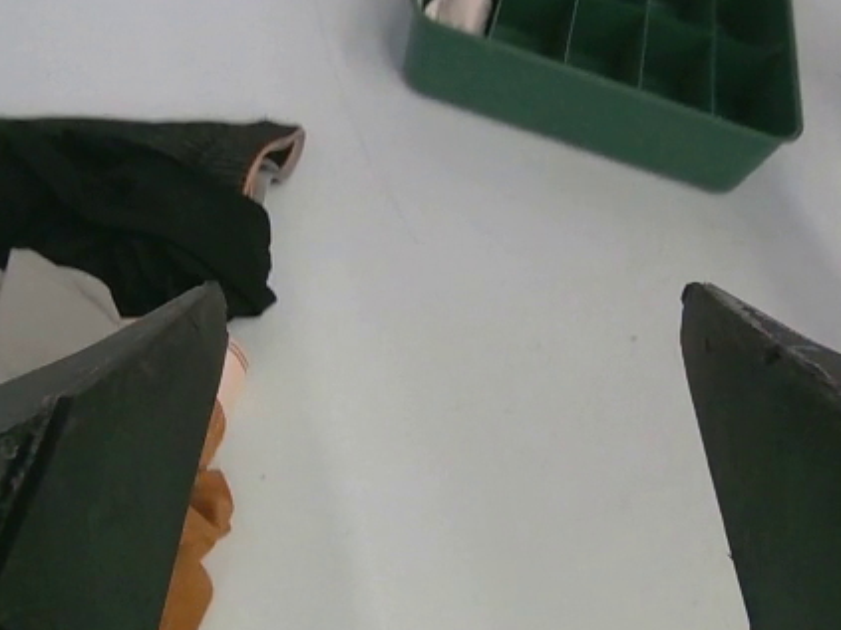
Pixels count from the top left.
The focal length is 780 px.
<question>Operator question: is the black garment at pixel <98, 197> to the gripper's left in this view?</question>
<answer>yes</answer>
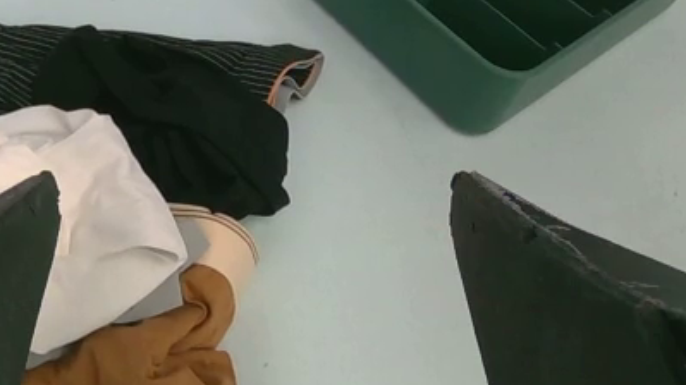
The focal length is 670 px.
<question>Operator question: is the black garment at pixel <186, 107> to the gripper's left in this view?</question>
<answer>yes</answer>
